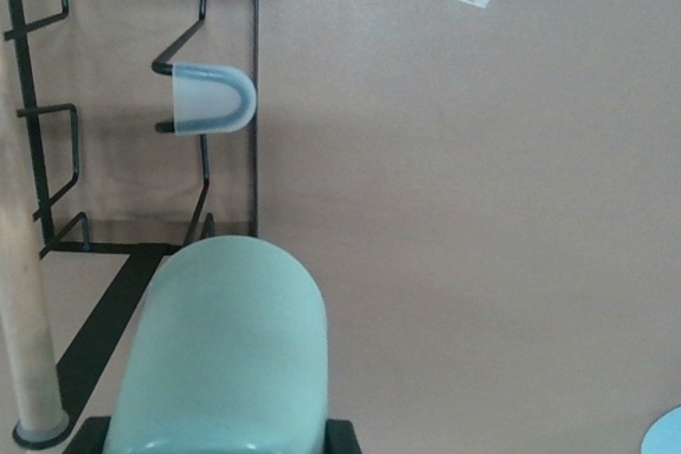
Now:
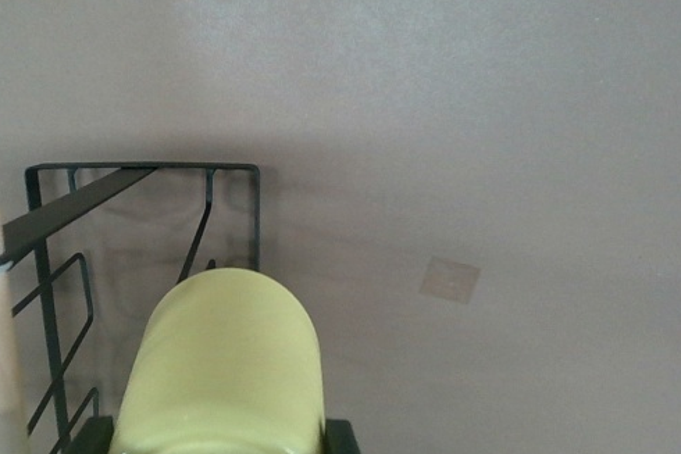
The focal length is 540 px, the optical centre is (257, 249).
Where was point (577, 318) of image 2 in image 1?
[602, 27]
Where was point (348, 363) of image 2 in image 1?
[347, 81]
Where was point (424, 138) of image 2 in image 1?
out of view
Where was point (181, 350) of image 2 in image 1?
moved
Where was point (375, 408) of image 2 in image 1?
[374, 139]
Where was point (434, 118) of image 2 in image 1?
out of view
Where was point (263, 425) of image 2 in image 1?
moved
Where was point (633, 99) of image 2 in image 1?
out of view
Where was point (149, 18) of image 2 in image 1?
out of view
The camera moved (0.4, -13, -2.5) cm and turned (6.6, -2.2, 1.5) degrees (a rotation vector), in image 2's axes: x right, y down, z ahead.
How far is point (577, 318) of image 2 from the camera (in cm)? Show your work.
In image 1: (602, 27)
Lens distortion: small
Without the rotation = (602, 27) rotated by (-6.6, 2.2, -1.5) degrees = (612, 83)
Disparity in y = 83 - 318 = -235 px
Pixels from centre = 83 - 249 = -166 px
Depth = (focal length · move down - pixels from centre · move ahead) / disparity = (540 · (-13) - (-166) · (-2.5)) / (-235) = (-7020 - 415) / (-235) = -7435 / (-235) = 31.6 cm
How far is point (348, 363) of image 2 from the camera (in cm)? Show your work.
In image 1: (347, 81)
Lens distortion: small
Without the rotation = (347, 81) rotated by (-6.6, 2.2, -1.5) degrees = (362, 144)
Disparity in y = 144 - 363 = -219 px
Pixels from centre = 144 - 249 = -105 px
Depth = (focal length · move down - pixels from centre · move ahead) / disparity = (540 · (-13) - (-105) · (-2.5)) / (-219) = (-7020 - 262.5) / (-219) = -7282.5 / (-219) = 33.3 cm
